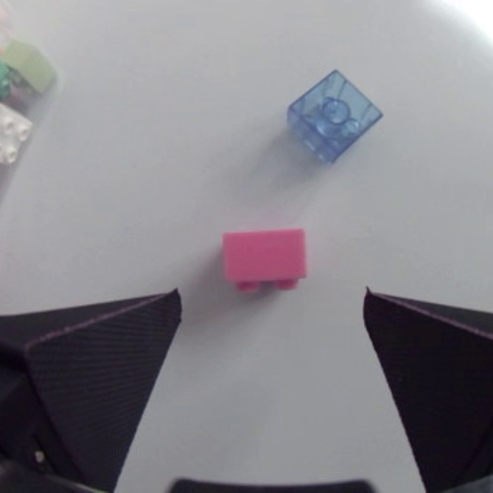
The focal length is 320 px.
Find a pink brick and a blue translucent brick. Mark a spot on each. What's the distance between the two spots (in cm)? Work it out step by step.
Pink brick: at (265, 255), depth ≈ 11.9 cm
Blue translucent brick: at (334, 115), depth ≈ 13.5 cm
Gap in the image plane ≈ 6.7 cm
Depth gap = 13.5 - 11.9 = 1.6 cm
Distance = √(gap in the image plane² + depth gap²) = √(6.7² + 1.6²) = 6.9 cm
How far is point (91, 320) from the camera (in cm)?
6.3
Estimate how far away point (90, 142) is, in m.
0.156
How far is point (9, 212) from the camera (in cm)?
15.2
